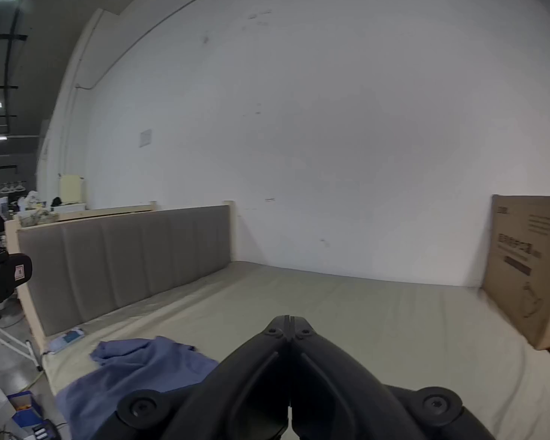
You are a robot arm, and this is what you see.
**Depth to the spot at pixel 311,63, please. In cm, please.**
104.3

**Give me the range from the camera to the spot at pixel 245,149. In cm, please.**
127.8

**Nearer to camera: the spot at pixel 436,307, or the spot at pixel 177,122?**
spot at pixel 436,307

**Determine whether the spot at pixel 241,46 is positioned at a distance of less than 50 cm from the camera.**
no

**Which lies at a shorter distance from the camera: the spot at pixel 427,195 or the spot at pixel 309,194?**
spot at pixel 427,195

